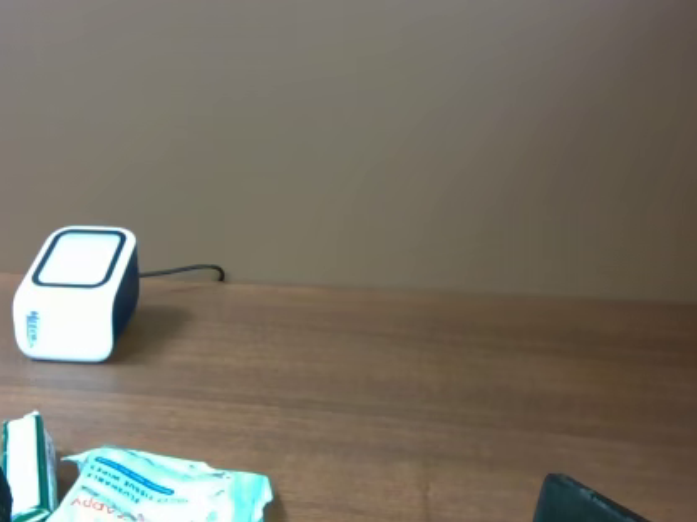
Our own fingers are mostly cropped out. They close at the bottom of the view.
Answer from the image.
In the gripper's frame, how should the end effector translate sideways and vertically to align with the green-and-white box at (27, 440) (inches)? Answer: Left by 6.0 inches, down by 5.8 inches.
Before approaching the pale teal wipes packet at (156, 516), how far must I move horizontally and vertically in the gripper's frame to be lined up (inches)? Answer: Left by 2.5 inches, down by 6.0 inches.
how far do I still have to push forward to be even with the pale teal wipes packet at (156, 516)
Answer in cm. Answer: 14.1 centimeters.
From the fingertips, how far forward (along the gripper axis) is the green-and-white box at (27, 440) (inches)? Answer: 7.6 inches.
